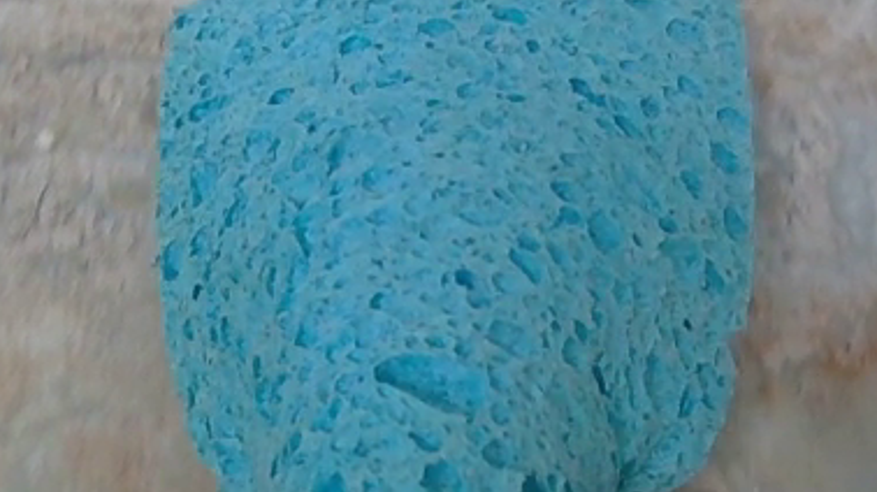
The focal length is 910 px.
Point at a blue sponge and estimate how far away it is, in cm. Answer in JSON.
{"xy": [458, 186], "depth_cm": 9.0}
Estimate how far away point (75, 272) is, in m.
0.122
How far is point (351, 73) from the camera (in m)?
0.104
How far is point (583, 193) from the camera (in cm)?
9.4
